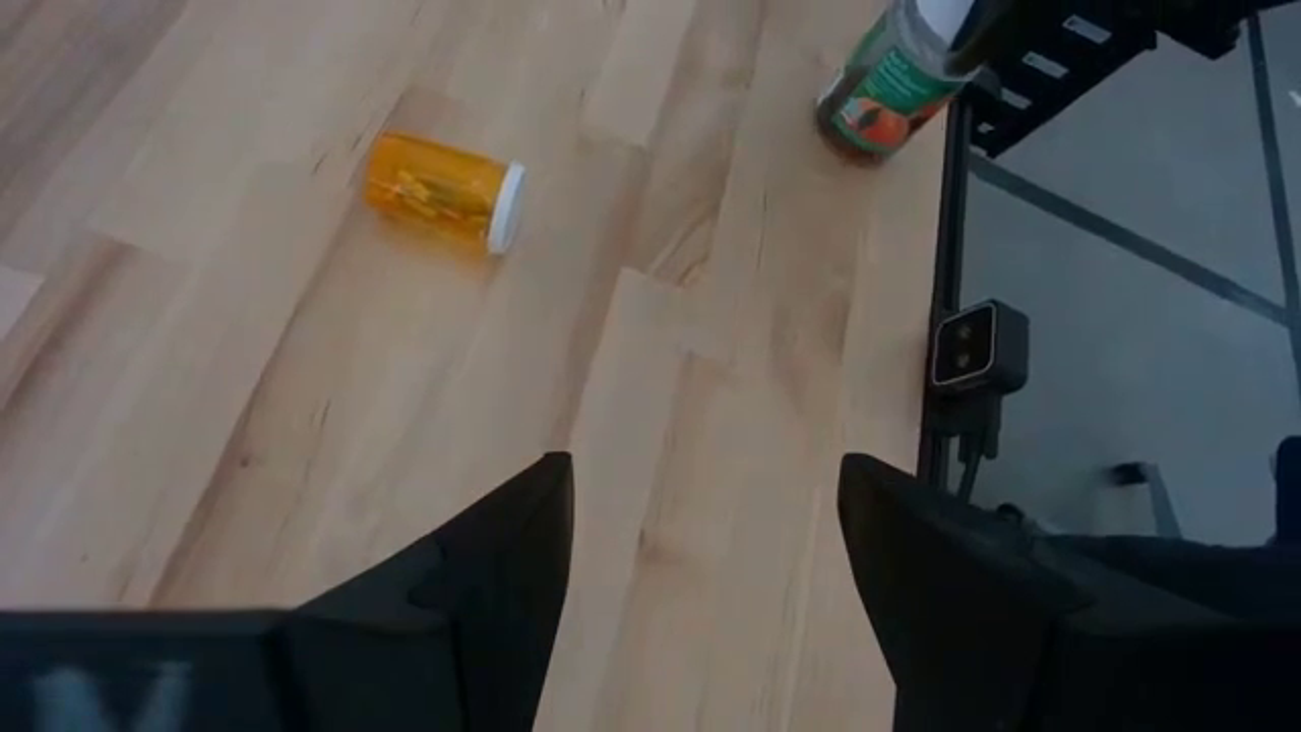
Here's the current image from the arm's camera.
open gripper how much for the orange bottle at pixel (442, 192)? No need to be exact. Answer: 0.04 m.
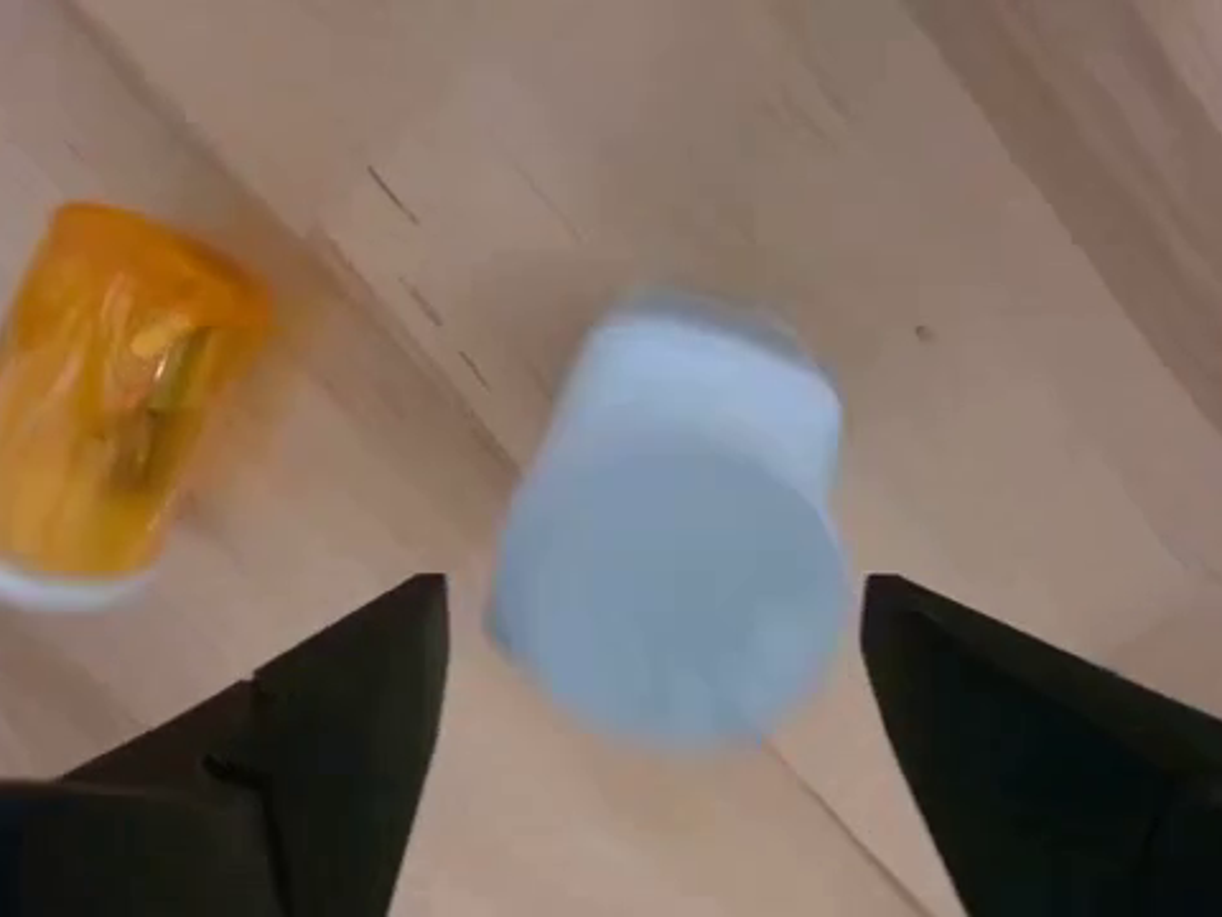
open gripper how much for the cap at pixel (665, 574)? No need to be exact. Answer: 0.04 m.
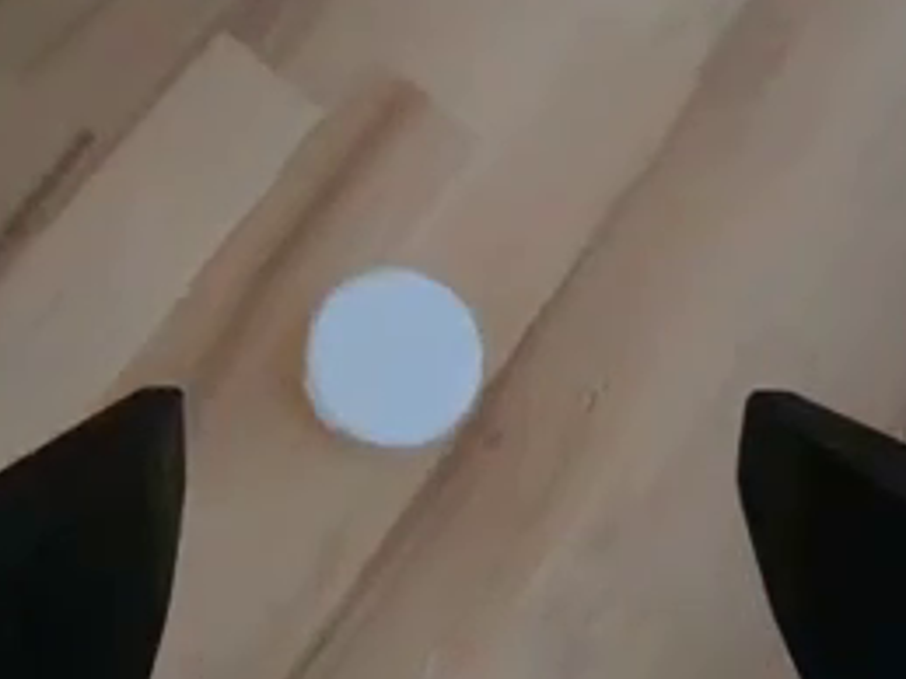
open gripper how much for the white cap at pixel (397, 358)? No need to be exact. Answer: 0.04 m.
